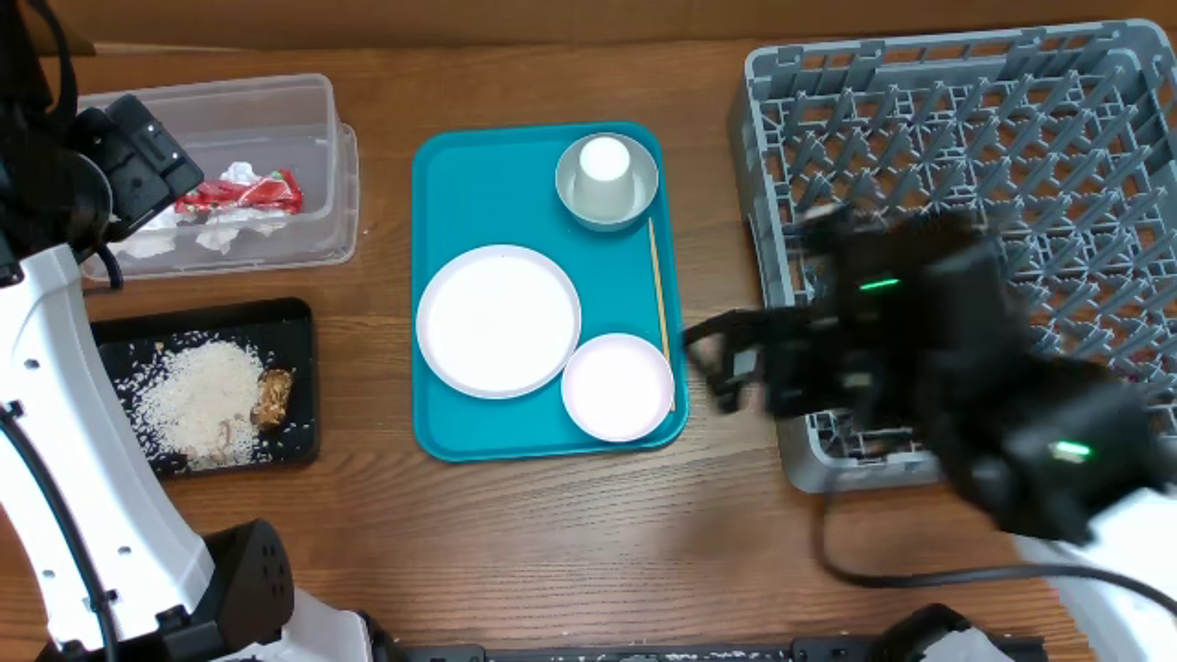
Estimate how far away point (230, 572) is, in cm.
43.0
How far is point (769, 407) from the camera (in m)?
0.532
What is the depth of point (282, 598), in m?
0.483
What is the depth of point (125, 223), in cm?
51.0
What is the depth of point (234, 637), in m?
0.404
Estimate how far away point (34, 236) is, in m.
0.356
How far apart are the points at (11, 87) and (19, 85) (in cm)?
0.4
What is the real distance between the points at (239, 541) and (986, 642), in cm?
55.2
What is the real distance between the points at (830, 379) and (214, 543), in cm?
37.2
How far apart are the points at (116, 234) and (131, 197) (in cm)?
2.4
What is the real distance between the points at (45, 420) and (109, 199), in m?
0.174
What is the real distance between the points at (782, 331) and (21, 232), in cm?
39.4
